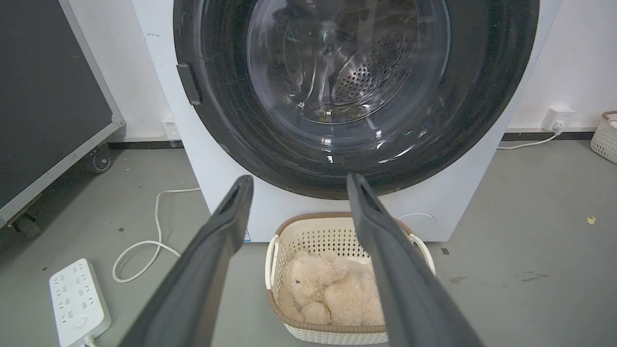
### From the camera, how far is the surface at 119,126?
Maybe 104.7 centimeters.

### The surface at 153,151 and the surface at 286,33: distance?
Close to 107.5 centimeters.

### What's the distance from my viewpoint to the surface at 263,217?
Estimated at 57.7 centimeters.

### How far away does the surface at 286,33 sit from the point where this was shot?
36.6 centimeters or so.

